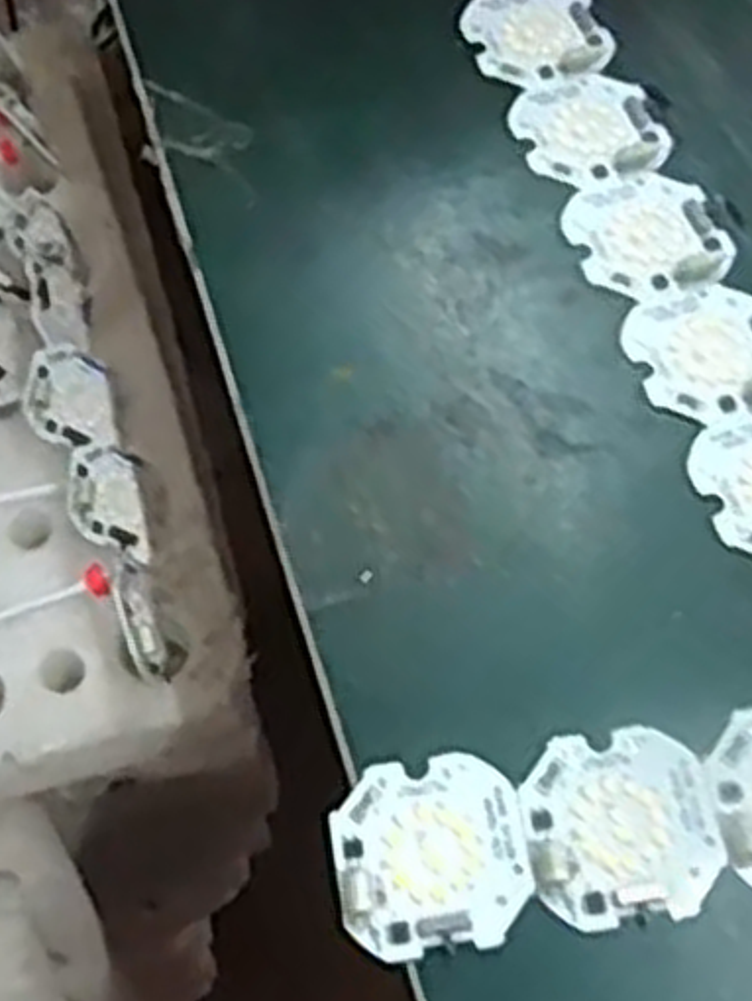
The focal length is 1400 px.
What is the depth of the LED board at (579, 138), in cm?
47.0
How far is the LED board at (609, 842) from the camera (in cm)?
34.7
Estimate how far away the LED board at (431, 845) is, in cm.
34.7
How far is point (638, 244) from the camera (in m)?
0.442
